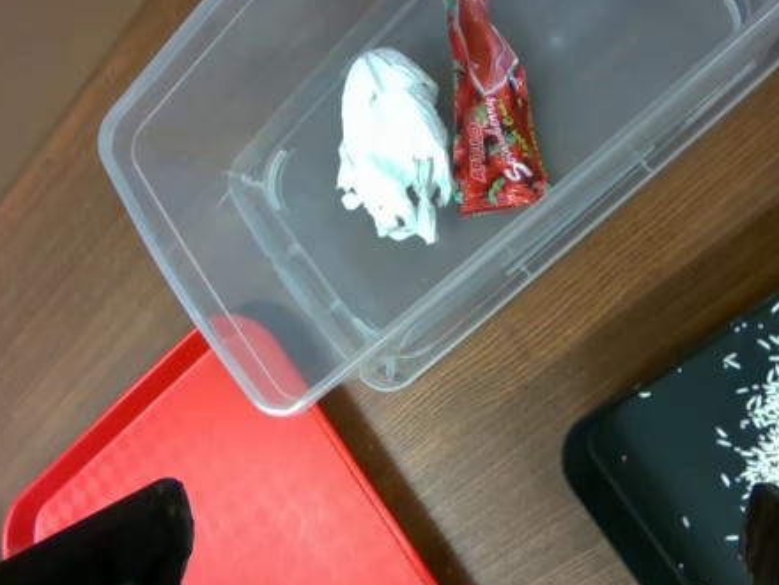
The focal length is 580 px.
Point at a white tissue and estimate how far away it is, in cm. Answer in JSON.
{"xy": [393, 146], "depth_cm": 32.0}
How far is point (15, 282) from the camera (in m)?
0.452
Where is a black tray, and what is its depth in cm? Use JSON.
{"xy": [645, 458], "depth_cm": 30.5}
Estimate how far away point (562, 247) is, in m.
0.321
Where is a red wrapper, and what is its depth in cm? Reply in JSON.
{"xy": [500, 172], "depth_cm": 31.1}
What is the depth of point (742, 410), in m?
0.290
